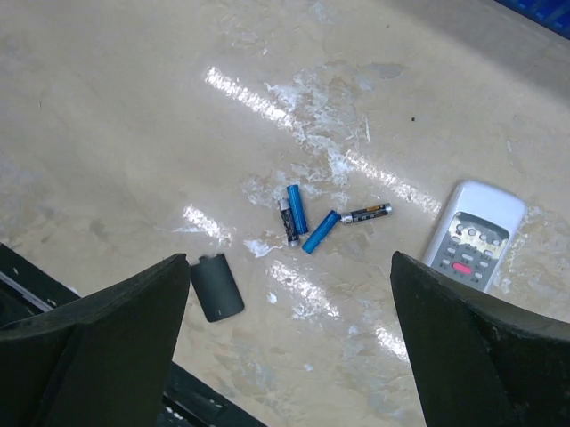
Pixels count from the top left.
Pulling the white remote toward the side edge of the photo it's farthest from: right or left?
left
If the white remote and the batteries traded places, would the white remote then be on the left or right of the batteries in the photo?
left
